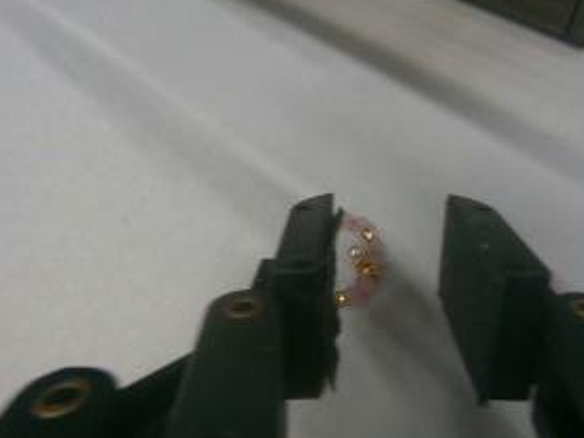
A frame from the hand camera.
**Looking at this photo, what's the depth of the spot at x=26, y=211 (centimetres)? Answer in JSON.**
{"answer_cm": 16.1}

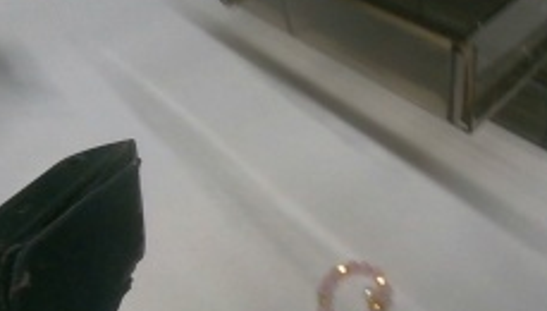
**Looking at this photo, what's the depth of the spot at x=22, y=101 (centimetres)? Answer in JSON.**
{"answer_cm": 30.6}

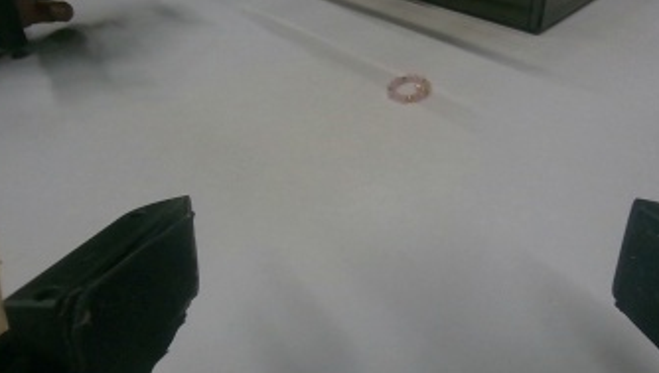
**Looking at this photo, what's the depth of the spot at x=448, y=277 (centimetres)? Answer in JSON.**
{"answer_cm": 16.1}

